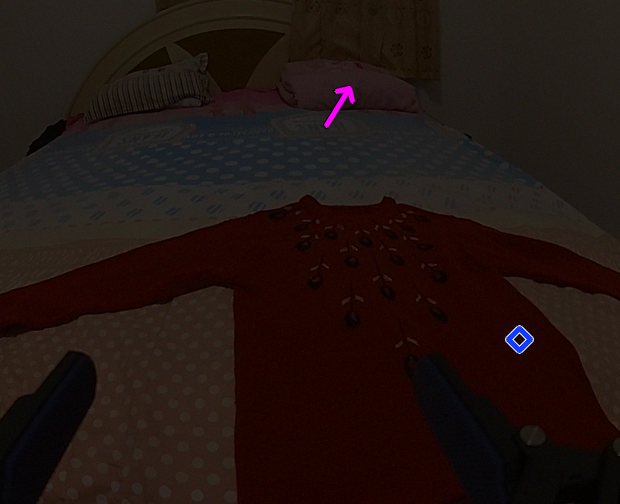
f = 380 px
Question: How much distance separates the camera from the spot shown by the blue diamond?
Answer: 36.3 cm

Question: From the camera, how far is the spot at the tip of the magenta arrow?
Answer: 143.3 cm

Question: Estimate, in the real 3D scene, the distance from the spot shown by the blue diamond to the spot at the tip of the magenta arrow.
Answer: 130.5 cm

